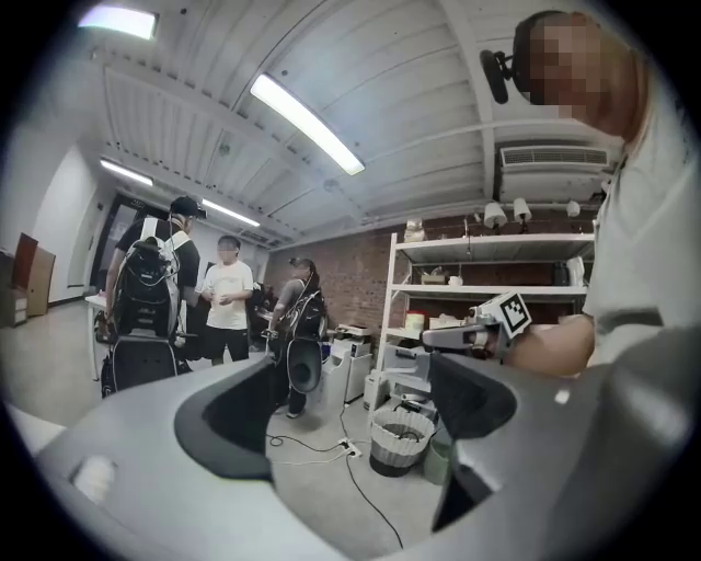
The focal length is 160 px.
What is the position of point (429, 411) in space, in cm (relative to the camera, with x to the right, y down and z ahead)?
(62.3, 111.2, 108.6)

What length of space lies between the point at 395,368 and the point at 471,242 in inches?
51.45

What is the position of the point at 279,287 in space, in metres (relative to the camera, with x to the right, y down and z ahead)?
(-1.945, 0.246, 4.060)

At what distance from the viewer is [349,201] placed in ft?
8.520

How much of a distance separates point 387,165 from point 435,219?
1055 millimetres

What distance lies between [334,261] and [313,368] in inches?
85.14

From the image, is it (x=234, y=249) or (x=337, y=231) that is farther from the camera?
(x=337, y=231)

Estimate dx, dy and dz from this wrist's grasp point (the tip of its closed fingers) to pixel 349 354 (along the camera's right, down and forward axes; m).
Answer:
(-0.066, 0.823, 1.685)

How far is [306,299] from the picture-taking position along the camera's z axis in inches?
56.10

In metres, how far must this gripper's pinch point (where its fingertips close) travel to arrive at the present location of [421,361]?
1.385

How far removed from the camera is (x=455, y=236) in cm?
201.5

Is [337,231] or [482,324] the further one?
[337,231]

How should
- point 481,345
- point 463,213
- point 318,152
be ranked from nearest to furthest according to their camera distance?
point 481,345
point 318,152
point 463,213

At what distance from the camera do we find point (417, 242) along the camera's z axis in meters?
1.539

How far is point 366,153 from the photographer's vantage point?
5.393 ft

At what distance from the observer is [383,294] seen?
2.401 meters

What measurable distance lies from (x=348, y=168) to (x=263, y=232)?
135.06 inches

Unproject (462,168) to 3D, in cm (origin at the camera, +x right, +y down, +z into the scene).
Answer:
(127.4, -130.4, 153.9)

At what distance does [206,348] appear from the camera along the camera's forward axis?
51.37 inches

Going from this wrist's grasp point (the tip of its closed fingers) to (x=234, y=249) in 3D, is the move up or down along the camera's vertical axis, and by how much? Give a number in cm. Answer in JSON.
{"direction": "up", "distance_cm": 34.6}

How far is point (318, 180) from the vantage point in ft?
6.724

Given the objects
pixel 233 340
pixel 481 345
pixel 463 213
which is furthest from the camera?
pixel 463 213

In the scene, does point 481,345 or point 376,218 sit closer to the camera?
point 481,345

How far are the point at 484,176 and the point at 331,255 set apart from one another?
108.72 inches

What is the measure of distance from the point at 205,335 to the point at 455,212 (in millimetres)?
3408

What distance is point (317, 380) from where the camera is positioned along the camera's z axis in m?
1.256

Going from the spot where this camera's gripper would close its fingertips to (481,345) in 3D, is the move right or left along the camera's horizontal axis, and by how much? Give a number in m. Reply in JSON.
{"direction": "right", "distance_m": 0.193}
